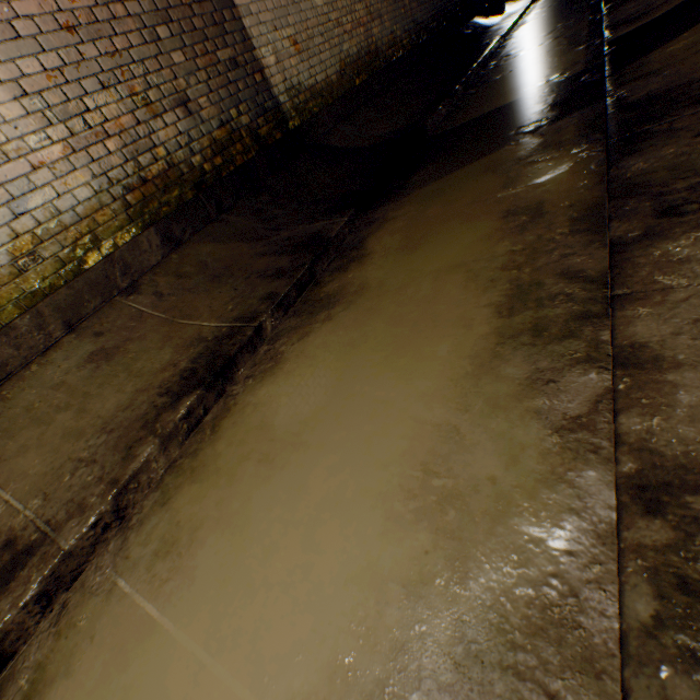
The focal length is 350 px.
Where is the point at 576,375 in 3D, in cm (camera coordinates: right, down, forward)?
(68, 8, 105)

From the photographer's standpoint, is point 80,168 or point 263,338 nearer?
point 263,338

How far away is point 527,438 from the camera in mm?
975

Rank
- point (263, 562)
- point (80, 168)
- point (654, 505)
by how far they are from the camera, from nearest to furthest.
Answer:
point (654, 505) → point (263, 562) → point (80, 168)

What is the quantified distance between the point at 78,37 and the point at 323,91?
121 inches

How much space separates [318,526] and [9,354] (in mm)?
2375

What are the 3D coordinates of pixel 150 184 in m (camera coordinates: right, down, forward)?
(-1.70, -1.41, 2.98)

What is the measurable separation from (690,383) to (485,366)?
0.53m

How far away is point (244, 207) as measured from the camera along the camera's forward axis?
3.40 meters

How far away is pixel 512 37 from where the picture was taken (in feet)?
23.5

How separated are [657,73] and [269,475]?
3.11 metres

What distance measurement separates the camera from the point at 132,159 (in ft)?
9.41

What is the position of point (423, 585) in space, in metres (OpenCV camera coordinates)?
(0.17, 0.56, 0.83)

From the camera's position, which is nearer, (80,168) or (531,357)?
(531,357)

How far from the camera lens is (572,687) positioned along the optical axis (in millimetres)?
616

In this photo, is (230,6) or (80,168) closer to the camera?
(80,168)

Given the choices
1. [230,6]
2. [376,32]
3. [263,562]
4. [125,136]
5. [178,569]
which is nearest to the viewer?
[263,562]

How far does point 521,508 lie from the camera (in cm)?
86

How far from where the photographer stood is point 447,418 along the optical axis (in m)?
1.14

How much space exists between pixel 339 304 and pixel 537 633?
1.63m

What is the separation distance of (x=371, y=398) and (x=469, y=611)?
730 millimetres

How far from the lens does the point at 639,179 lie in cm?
141

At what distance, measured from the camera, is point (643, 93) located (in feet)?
6.52
